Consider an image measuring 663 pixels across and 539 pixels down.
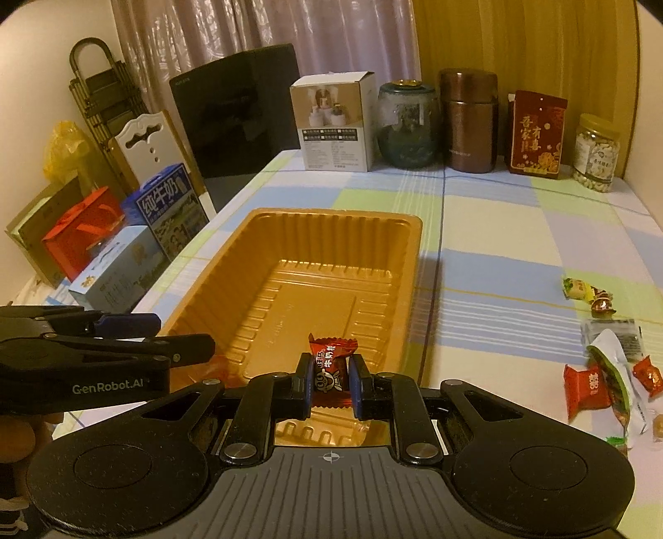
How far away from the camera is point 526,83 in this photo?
421 millimetres

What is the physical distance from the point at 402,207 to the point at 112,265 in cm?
69.6

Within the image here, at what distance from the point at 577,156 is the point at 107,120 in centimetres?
231.2

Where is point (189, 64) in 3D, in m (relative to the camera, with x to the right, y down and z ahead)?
(-0.820, -1.295, 1.310)

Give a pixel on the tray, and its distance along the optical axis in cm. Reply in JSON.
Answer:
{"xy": [336, 217], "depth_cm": 35.3}

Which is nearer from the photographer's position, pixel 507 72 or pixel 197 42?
pixel 507 72

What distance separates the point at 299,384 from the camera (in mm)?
95

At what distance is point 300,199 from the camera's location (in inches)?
20.57

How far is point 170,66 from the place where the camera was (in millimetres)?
1343

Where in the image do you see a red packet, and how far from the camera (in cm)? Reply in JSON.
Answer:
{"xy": [537, 133], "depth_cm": 41.6}

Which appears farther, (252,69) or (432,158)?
(252,69)

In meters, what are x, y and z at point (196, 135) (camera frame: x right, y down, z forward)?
(-0.426, -0.481, 0.831)

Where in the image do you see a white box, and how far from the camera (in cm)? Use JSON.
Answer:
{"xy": [336, 125], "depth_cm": 51.0}

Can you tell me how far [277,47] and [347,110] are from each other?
49.5 centimetres

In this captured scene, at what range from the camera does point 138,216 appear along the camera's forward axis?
28.94 inches

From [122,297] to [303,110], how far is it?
0.636 meters

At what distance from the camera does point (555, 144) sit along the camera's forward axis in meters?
0.415

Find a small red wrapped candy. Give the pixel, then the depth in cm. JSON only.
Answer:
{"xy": [332, 363], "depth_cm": 13.0}

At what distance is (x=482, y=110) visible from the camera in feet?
1.421

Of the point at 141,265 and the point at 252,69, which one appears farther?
the point at 141,265

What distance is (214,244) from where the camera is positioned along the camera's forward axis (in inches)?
18.33
